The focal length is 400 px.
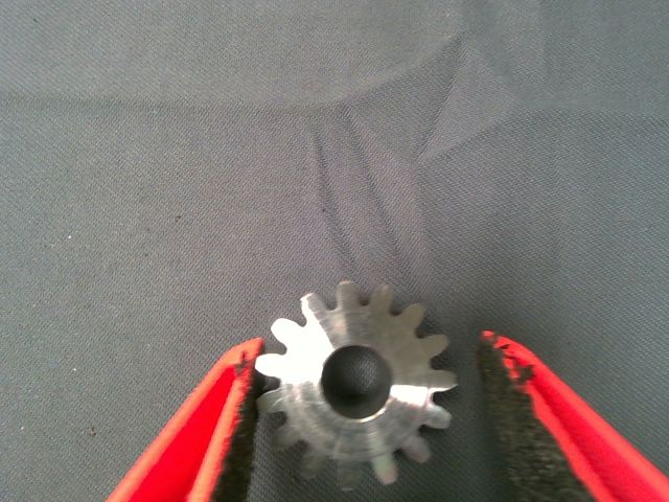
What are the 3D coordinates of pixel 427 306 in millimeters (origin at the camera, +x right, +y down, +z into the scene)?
(24, 17, 110)

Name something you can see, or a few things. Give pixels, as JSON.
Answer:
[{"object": "larger gear", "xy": [355, 403]}]

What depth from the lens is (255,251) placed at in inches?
4.43

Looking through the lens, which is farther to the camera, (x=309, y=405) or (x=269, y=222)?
(x=269, y=222)

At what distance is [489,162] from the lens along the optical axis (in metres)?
0.12

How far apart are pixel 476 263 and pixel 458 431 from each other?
0.150 feet

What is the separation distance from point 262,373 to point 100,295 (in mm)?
57

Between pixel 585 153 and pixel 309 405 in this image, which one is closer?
pixel 309 405

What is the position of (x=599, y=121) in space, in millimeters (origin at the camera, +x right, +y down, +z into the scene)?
(79, -38, 122)

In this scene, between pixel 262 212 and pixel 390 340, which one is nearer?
pixel 390 340

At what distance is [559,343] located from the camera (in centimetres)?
11.2

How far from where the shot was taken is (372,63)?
0.407 feet

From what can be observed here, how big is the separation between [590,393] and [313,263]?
85 millimetres

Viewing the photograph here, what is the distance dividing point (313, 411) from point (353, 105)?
87mm

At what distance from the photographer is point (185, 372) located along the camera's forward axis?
0.10 m

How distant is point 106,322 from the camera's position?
0.350 ft

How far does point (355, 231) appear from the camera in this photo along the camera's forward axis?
0.377 feet

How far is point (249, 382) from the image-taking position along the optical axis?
0.08 metres
